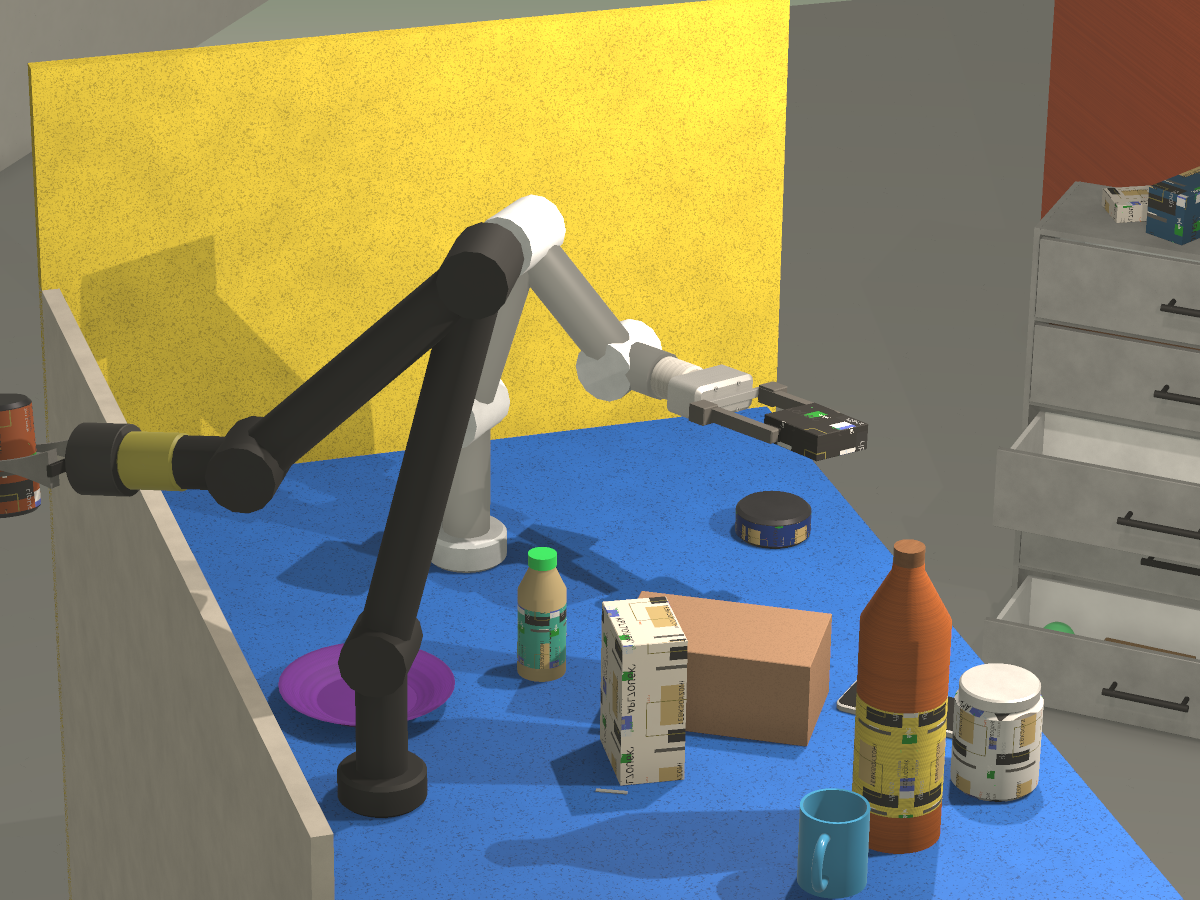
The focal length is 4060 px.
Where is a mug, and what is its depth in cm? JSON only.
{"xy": [833, 843], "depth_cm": 383.5}
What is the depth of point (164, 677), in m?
4.06
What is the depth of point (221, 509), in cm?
460.4
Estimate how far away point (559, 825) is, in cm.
397.7
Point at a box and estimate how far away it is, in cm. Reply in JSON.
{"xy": [643, 690], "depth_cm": 400.7}
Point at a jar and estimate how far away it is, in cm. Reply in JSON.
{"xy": [997, 732], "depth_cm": 399.0}
